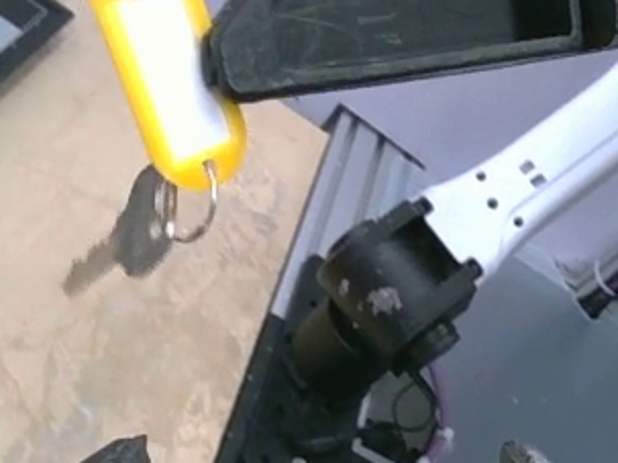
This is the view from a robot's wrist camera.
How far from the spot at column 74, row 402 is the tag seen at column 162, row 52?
Around 371 mm.
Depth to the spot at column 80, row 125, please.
640 mm.
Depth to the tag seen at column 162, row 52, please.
It's about 165 mm away.
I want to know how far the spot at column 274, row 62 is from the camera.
Close to 172 mm.
